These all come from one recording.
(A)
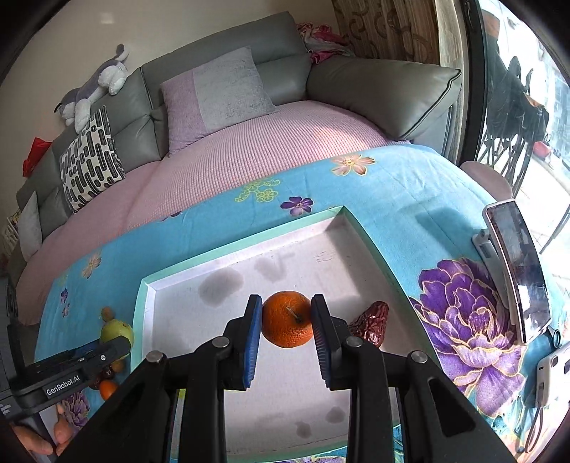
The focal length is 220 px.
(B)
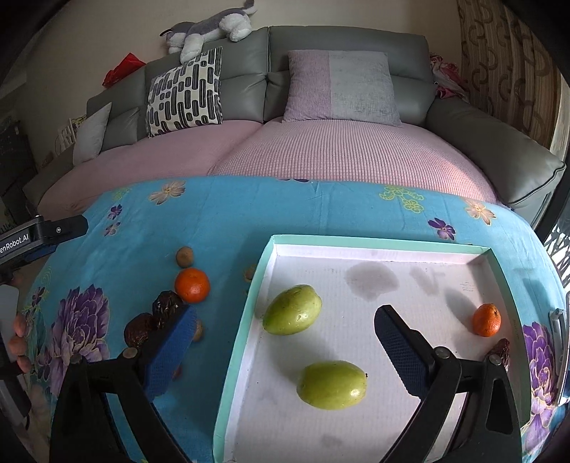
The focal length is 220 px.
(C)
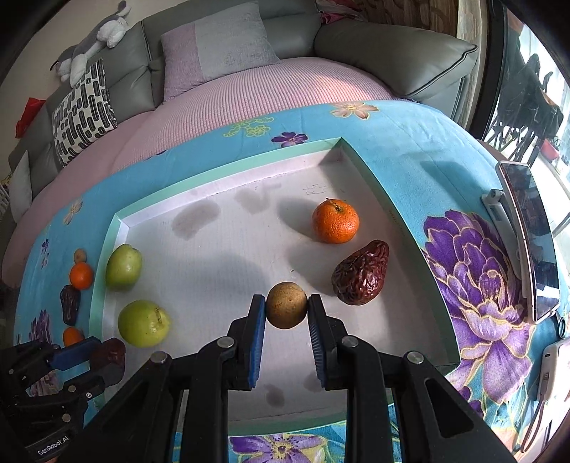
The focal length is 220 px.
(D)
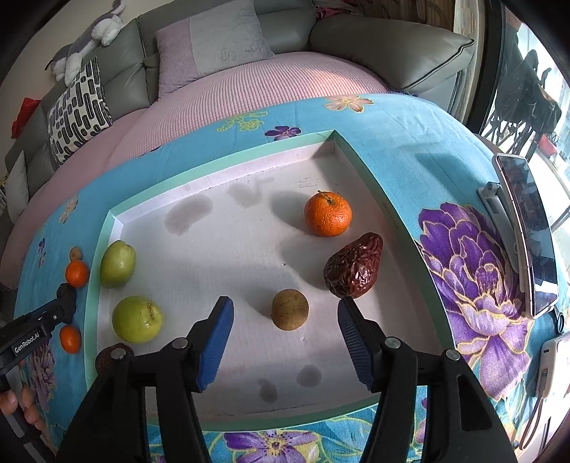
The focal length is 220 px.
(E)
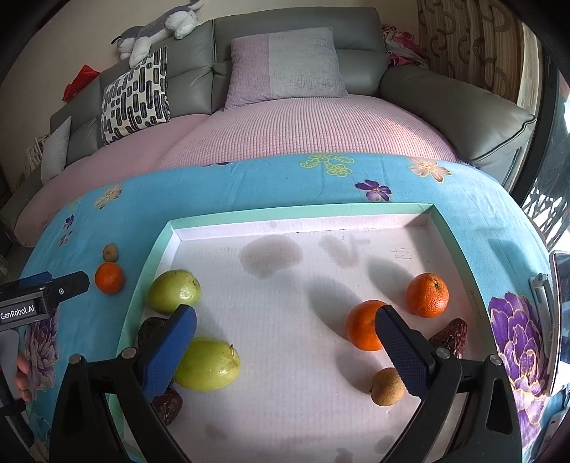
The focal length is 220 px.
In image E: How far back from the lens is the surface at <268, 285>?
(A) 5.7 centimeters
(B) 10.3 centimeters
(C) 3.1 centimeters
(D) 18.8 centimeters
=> D
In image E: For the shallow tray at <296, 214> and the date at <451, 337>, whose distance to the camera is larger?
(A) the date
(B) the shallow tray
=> B
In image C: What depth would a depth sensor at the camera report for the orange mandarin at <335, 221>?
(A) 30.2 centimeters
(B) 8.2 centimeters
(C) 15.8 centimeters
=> C
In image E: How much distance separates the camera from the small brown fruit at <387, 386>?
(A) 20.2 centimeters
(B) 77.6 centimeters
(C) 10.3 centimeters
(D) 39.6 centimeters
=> C
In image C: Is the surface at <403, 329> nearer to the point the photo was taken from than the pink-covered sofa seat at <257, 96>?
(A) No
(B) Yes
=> B
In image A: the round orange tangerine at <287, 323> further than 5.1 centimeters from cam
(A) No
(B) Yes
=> B
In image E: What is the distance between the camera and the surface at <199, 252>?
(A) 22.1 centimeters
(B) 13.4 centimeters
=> A
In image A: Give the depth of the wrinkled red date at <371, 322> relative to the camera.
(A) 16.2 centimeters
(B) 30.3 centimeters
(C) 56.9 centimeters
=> A
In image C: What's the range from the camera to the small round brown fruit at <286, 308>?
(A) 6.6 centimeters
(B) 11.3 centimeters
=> B
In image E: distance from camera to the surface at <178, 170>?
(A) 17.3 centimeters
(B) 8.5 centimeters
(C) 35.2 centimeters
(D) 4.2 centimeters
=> C
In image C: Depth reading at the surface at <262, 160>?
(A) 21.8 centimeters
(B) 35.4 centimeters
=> A
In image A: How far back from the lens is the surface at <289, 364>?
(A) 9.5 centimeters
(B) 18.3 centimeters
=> B
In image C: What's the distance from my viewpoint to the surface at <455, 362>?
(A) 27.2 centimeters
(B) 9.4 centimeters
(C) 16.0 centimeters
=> B
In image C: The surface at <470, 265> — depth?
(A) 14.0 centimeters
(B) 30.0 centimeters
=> A
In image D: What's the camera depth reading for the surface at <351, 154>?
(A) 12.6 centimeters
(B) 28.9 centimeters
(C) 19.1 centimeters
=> C
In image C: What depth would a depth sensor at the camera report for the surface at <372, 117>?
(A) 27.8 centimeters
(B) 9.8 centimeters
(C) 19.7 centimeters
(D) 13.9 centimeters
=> A
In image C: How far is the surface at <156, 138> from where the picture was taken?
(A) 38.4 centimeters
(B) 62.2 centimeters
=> A
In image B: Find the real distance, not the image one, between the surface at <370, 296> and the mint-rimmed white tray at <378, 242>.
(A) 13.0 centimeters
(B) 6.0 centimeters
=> B
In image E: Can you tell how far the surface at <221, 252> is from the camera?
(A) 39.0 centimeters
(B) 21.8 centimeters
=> B
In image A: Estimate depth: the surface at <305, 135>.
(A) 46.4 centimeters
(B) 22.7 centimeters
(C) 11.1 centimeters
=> A
